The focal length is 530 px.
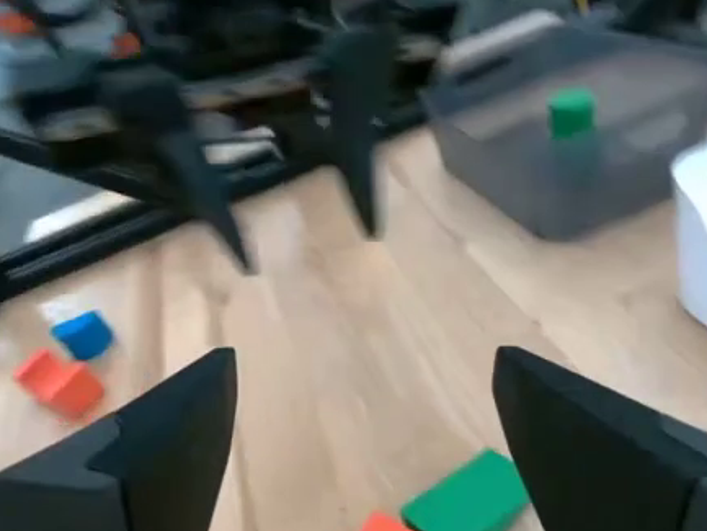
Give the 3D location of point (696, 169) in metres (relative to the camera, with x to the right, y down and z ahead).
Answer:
(0.162, -0.046, 0.263)

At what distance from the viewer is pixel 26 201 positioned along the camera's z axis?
8.905 feet

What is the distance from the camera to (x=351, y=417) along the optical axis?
0.980ft

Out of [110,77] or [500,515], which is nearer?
[110,77]

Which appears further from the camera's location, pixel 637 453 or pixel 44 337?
pixel 44 337

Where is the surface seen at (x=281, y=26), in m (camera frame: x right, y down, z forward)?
(-0.028, -0.093, 0.205)

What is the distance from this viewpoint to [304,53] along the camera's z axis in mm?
215

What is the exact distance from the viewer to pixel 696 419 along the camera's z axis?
250mm

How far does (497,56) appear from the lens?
1.588 feet

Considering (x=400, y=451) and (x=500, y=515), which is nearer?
(x=500, y=515)

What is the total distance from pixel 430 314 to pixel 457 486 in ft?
0.412

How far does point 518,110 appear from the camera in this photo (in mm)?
495

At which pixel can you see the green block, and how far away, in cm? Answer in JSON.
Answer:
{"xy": [469, 499], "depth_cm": 23.0}

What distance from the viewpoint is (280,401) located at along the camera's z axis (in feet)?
1.051

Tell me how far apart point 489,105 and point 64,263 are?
0.438 metres

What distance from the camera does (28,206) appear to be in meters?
2.641

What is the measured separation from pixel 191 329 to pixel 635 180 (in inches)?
12.74

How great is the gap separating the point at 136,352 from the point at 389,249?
21.1cm
